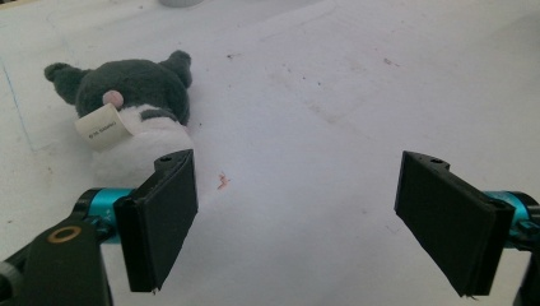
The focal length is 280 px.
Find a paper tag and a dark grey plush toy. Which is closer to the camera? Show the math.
Paper tag: at (99, 126), depth: about 11.8 cm
Dark grey plush toy: at (127, 83), depth: about 15.0 cm
Comparison: 11.8 < 15.0
Answer: paper tag
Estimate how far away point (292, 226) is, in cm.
15.5
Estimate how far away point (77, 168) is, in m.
0.18
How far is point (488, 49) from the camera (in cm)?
26.6
